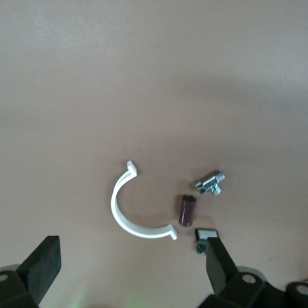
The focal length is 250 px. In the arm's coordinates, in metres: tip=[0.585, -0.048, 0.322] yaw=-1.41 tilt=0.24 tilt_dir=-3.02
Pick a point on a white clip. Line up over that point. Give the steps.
White clip: at (122, 221)
Spot straight below the gripper: (144, 133)
Offset right in the image: about -0.052 m
Offset up in the image: about -0.190 m
Image right, in the arm's axes = (cos(yaw), sin(yaw)) = (cos(-1.41), sin(-1.41)) = (0.160, -0.987)
Image up, in the arm's axes = (-sin(yaw), cos(yaw)) = (0.987, 0.160)
Move = offset right * image right + offset up * image up = -0.052 * (0.160, -0.987) + (-0.190) * (0.987, 0.160) = (-0.196, 0.021) m
Goal = tip + move = (0.585, -0.048) + (-0.196, 0.021) = (0.389, -0.027) m
Distance to move = sqrt((-0.196)^2 + 0.021^2) = 0.197 m
Lined up already (within 0.02 m)? 0.197 >= 0.02, so no
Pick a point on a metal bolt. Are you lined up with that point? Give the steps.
Metal bolt: at (211, 185)
Spot straight below the gripper: (144, 133)
Offset right in the image: about 0.130 m
Offset up in the image: about -0.105 m
Image right, in the arm's axes = (cos(yaw), sin(yaw)) = (cos(-1.41), sin(-1.41)) = (0.160, -0.987)
Image up, in the arm's axes = (-sin(yaw), cos(yaw)) = (0.987, 0.160)
Move = offset right * image right + offset up * image up = 0.130 * (0.160, -0.987) + (-0.105) * (0.987, 0.160) = (-0.083, -0.145) m
Goal = tip + move = (0.585, -0.048) + (-0.083, -0.145) = (0.502, -0.193) m
Distance to move = sqrt((-0.083)^2 + (-0.145)^2) = 0.167 m
Lined up (within 0.02 m)? 0.167 >= 0.02, so no
